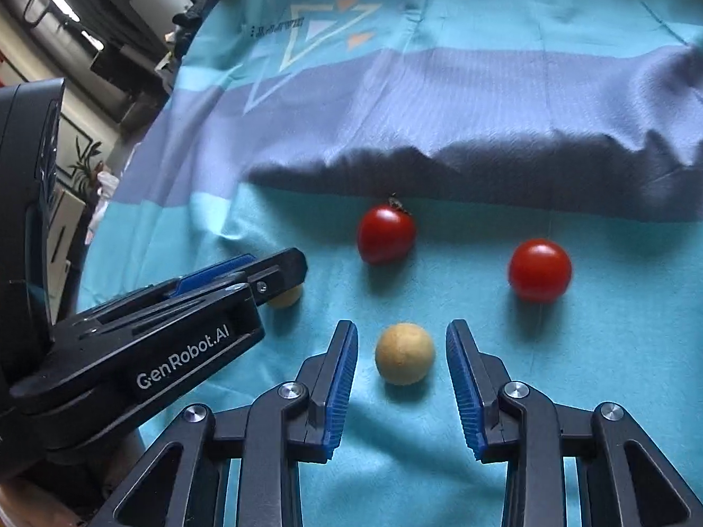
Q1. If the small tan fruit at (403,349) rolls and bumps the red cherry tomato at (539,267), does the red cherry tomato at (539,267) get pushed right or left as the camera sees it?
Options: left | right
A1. right

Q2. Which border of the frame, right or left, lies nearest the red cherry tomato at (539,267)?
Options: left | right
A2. right

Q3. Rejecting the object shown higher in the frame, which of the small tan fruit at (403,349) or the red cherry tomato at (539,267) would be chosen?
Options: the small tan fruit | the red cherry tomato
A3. the small tan fruit

